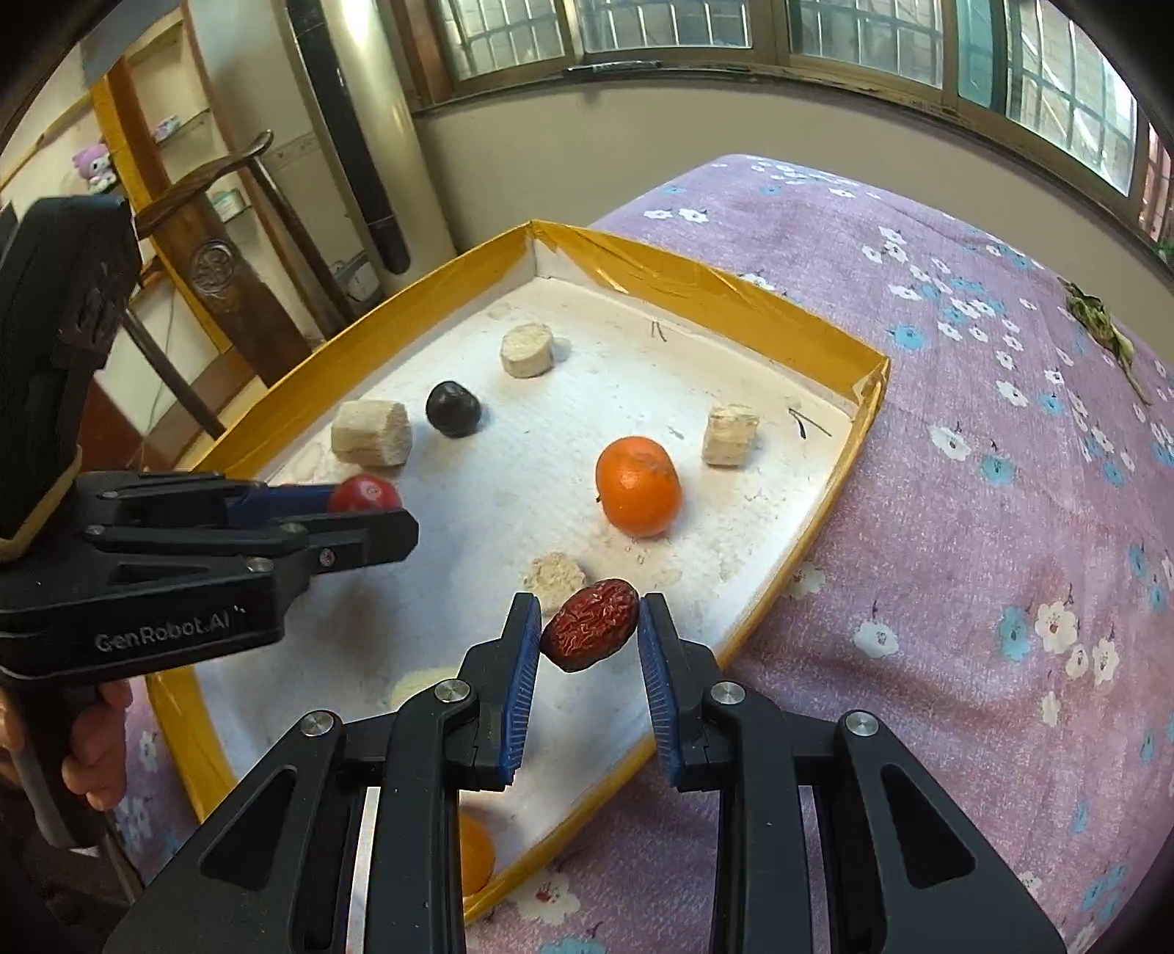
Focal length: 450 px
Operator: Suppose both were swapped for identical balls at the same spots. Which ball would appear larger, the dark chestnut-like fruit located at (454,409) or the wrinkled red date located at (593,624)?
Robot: the wrinkled red date
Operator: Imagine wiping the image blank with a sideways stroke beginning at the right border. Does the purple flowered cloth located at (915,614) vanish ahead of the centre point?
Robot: yes
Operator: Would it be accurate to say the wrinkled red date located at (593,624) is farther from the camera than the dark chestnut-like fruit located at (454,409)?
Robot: no
